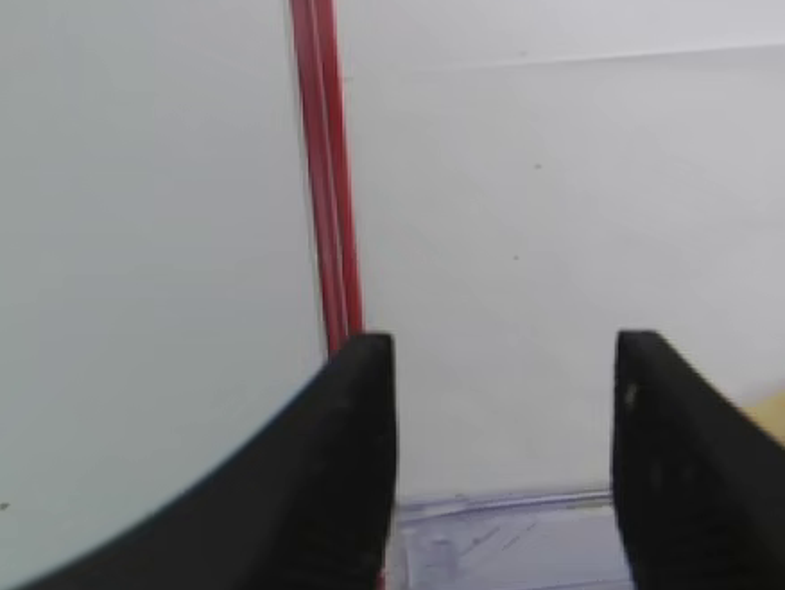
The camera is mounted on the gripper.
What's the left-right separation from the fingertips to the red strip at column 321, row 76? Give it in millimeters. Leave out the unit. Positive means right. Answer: -46
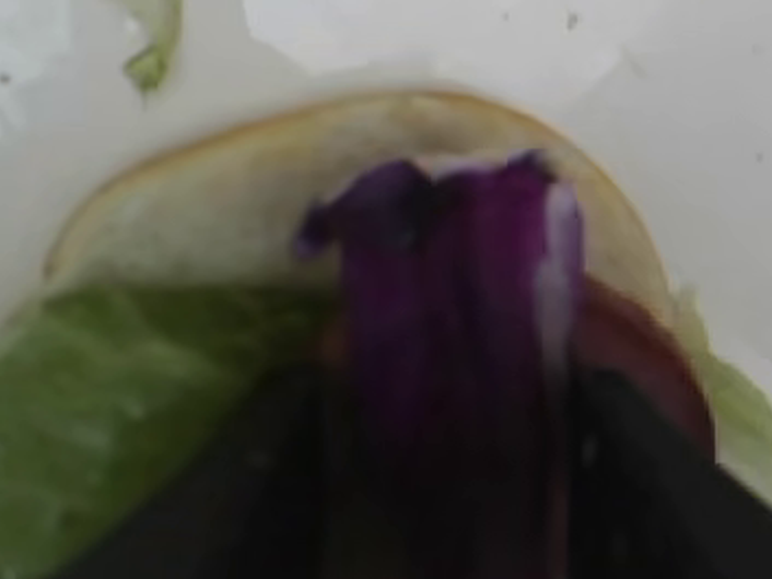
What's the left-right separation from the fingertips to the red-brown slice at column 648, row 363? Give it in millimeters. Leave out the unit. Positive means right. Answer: 23
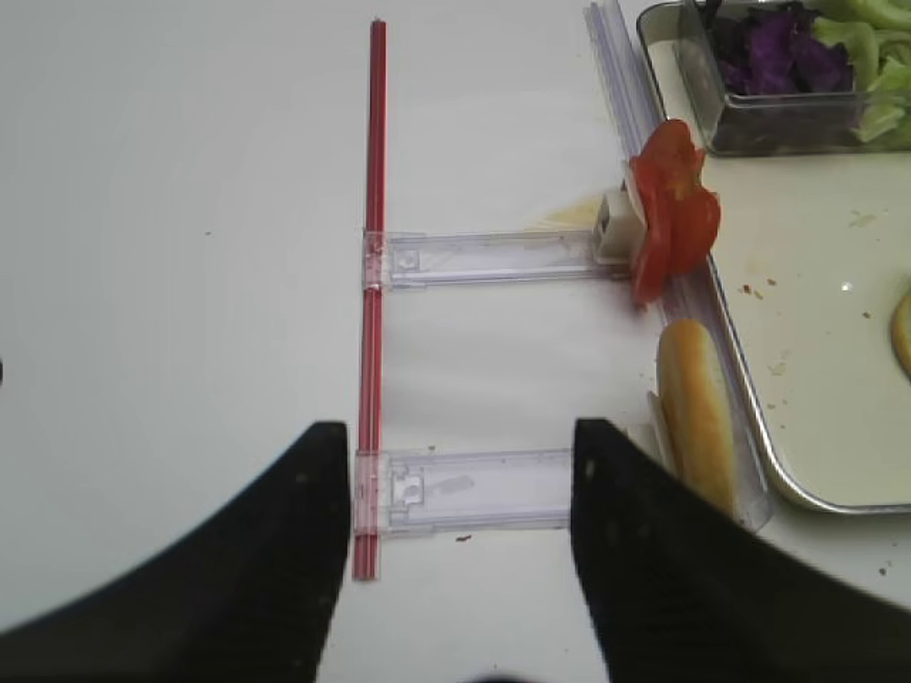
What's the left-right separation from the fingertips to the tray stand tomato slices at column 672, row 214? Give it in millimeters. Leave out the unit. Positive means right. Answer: 113
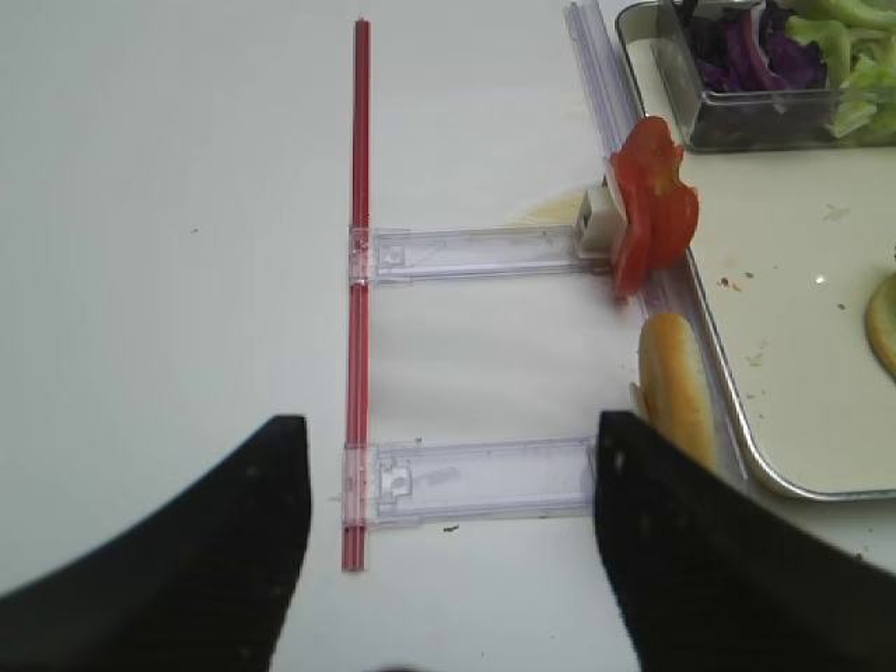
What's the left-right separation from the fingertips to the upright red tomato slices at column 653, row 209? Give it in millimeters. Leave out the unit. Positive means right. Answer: 111
